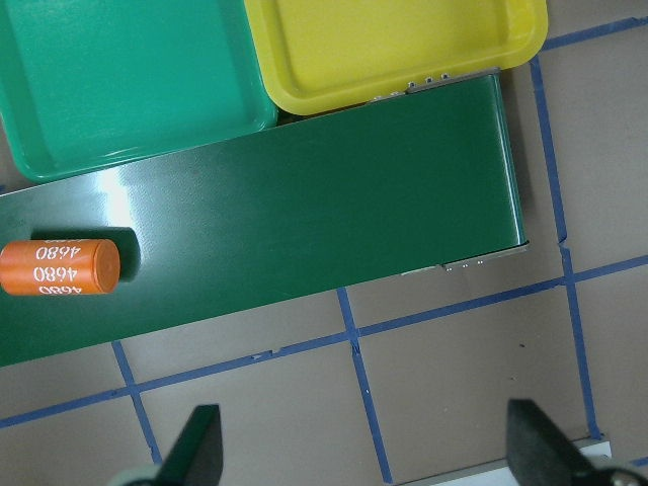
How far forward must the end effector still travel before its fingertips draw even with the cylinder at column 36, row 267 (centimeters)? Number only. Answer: 23.5
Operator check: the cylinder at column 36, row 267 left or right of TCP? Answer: left
